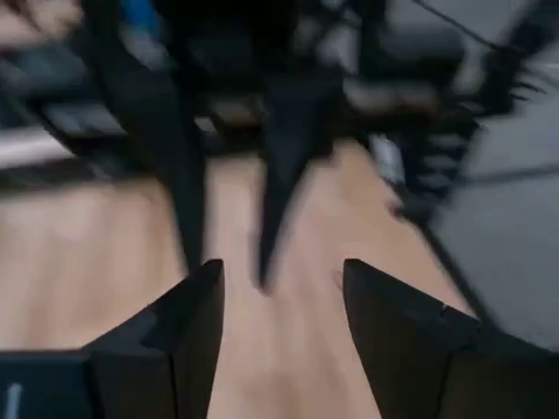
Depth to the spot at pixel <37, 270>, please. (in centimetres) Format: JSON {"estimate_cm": 44.4}
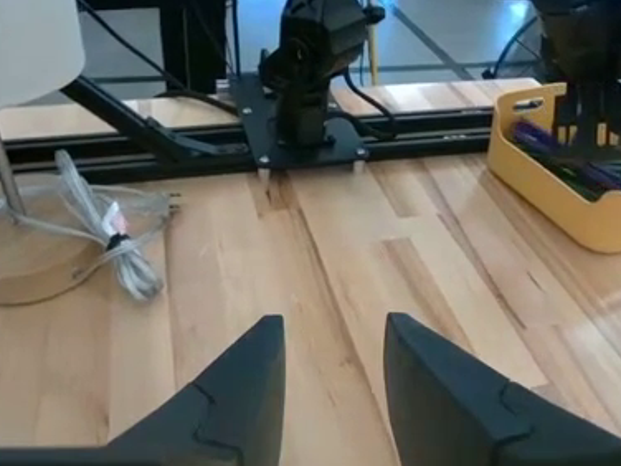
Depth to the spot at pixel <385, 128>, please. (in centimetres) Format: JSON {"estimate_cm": 64.6}
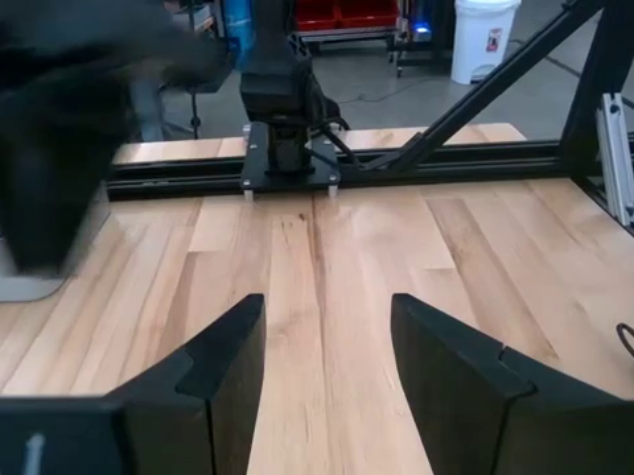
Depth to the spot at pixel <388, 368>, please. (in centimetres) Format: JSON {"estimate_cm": 33.6}
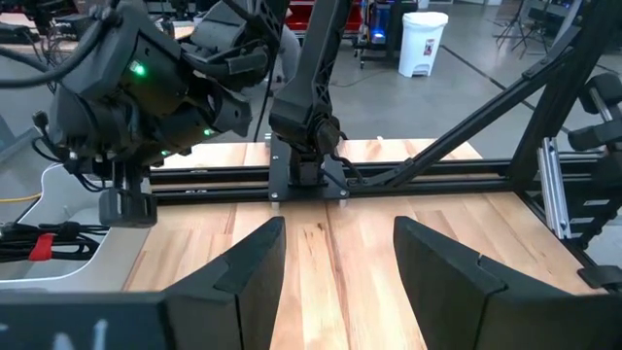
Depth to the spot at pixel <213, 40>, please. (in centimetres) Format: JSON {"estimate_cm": 28.8}
